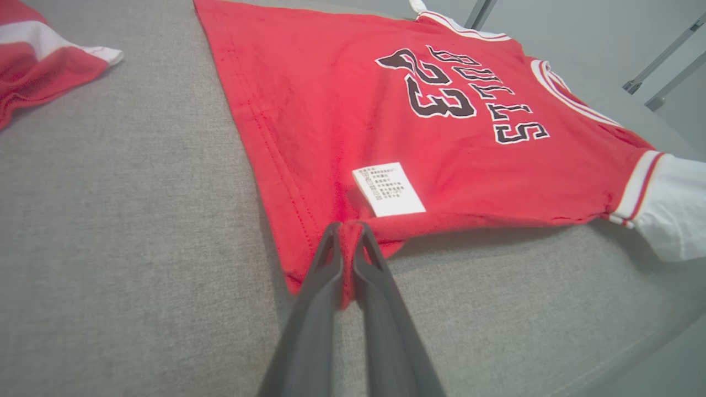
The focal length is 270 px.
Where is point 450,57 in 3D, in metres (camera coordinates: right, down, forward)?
(0.108, -0.145, 0.291)

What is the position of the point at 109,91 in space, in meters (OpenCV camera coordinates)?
(-0.147, -0.061, 0.161)

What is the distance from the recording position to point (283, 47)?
8.61 inches

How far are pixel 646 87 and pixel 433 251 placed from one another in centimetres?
158.3

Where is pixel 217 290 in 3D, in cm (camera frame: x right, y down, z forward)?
(-5.8, 4.4, 12.0)

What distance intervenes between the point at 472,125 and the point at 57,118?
0.273 meters

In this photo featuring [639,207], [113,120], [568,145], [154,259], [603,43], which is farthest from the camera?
[603,43]

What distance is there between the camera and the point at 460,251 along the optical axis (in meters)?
0.165

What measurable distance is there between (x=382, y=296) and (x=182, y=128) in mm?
153

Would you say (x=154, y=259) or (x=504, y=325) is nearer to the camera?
(x=154, y=259)

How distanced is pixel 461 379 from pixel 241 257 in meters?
0.124

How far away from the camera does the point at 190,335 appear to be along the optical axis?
10.9 cm

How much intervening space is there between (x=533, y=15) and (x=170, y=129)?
101.7cm

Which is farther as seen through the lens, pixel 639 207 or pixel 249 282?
pixel 639 207

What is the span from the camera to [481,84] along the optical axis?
26.7 centimetres

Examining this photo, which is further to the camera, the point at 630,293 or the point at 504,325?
the point at 630,293

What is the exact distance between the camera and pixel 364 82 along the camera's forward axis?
215mm

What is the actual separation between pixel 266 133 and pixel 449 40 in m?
0.274

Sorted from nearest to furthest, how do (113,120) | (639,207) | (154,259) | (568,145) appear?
(154,259), (113,120), (639,207), (568,145)

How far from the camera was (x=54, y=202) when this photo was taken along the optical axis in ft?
0.393

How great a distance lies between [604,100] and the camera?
0.421 metres

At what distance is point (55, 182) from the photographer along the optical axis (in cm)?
12.4

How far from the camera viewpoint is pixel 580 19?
81.5 cm
